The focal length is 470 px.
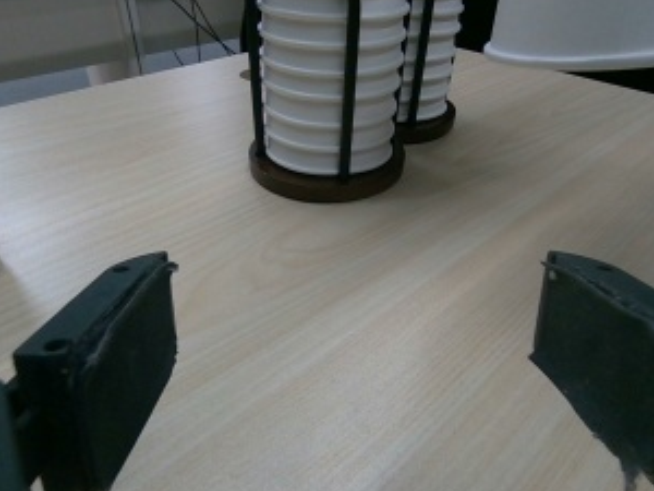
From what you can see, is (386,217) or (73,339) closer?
(73,339)

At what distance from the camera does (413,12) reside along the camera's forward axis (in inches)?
12.16

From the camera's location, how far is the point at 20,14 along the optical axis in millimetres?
1330

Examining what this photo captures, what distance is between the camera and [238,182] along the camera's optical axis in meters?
0.31

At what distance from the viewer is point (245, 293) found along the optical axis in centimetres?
22.7

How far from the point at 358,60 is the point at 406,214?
0.302 ft

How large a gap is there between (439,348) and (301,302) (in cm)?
6.5

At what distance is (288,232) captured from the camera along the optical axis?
0.879 ft

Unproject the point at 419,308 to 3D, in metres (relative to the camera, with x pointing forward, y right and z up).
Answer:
(0.221, 0.043, -0.029)

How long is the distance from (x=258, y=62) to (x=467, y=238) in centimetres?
15.9

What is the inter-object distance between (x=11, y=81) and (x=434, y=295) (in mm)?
1652

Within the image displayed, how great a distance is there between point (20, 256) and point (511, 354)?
24.7cm

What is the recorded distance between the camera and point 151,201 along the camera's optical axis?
292 mm

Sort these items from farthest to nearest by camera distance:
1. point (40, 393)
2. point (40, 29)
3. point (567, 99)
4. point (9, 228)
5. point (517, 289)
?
point (40, 29)
point (567, 99)
point (9, 228)
point (517, 289)
point (40, 393)

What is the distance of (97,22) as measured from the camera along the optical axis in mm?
1464

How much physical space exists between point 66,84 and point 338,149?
5.252 ft

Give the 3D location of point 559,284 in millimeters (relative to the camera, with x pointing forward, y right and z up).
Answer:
(87, 42, -7)

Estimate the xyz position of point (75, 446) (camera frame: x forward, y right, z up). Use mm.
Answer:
(66, -35, -28)

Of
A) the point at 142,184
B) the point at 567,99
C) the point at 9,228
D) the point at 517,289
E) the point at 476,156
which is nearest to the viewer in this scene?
the point at 517,289

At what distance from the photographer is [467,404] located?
0.18m

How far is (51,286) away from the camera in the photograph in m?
0.23

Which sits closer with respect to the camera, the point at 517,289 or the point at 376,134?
the point at 517,289

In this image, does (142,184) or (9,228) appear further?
(142,184)
